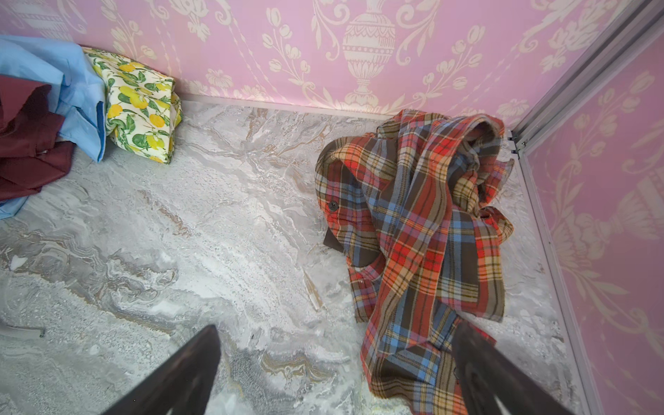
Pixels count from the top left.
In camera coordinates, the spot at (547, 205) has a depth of 41.0 centimetres.
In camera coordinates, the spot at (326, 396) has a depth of 26.9 centimetres.
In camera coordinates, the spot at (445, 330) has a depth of 28.7 centimetres.
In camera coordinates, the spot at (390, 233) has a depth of 26.7 centimetres.
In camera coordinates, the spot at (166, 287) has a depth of 31.6 centimetres.
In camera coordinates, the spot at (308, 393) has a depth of 27.1 centimetres.
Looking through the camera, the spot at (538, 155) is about 44.0 centimetres away.
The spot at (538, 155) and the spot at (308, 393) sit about 53.2 centimetres from each other.
